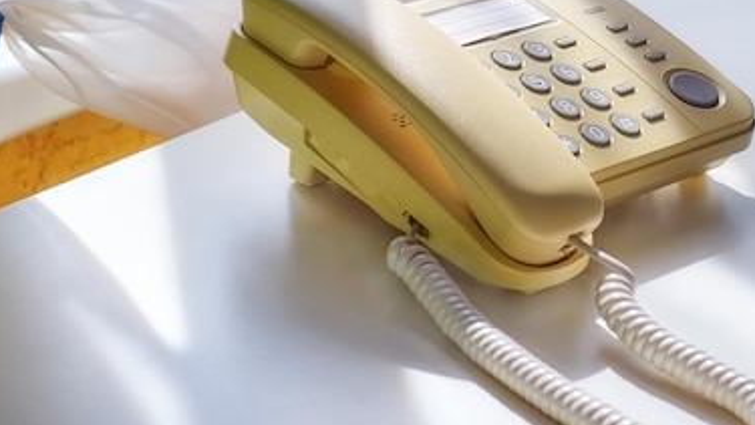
The telephone keypad at (592, 93) lies at roughly 945 millimetres from the camera.
In camera coordinates, the white telephone cord at (600, 413) has a depth of 811 millimetres.
